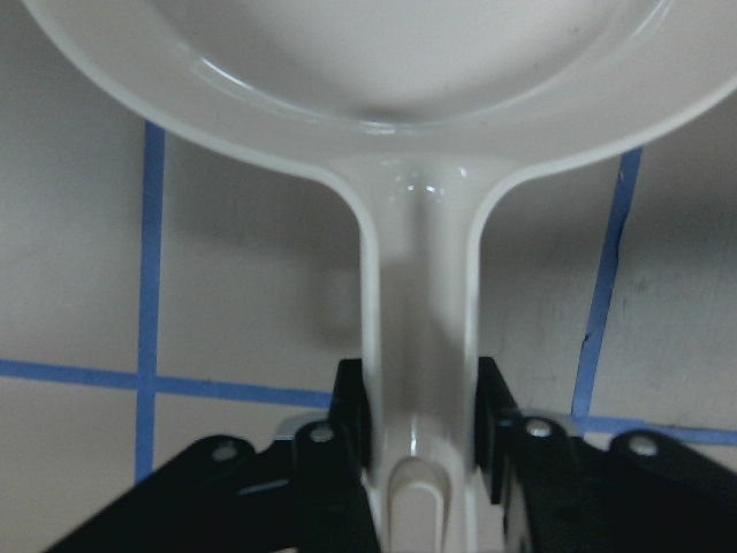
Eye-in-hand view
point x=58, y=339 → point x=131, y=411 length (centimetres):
6
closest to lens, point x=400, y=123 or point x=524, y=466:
point x=524, y=466
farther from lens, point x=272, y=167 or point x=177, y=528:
point x=272, y=167
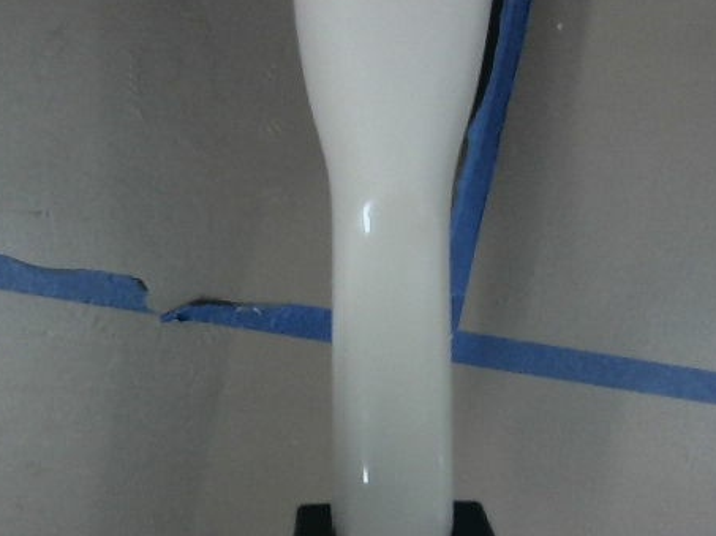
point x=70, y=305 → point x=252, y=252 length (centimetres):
5
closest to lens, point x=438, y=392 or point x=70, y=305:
point x=438, y=392
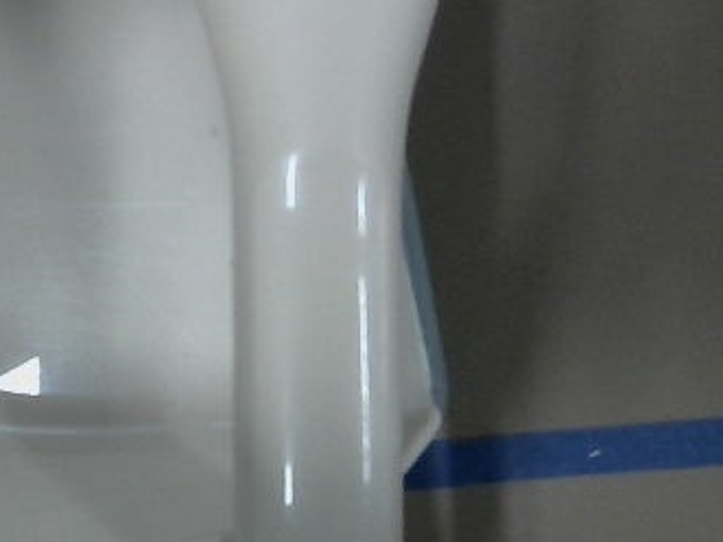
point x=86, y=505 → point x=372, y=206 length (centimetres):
9
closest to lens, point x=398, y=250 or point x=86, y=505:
point x=398, y=250
